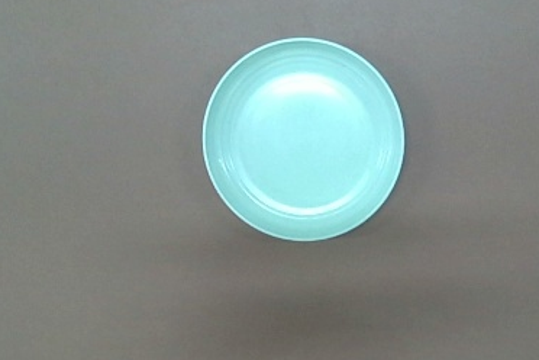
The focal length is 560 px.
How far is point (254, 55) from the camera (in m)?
0.54
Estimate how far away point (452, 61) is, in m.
0.55
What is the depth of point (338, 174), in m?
0.57
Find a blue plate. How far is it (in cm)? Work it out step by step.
Pixel: (304, 140)
Opposite edges: (303, 38), (303, 240)
Apparent size = 240 − 38 = 202 px
Real size ≈ 19.6 cm
Depth = focal length × real size / apparent size = 560 × 19.6 / 202 = 54.3 cm
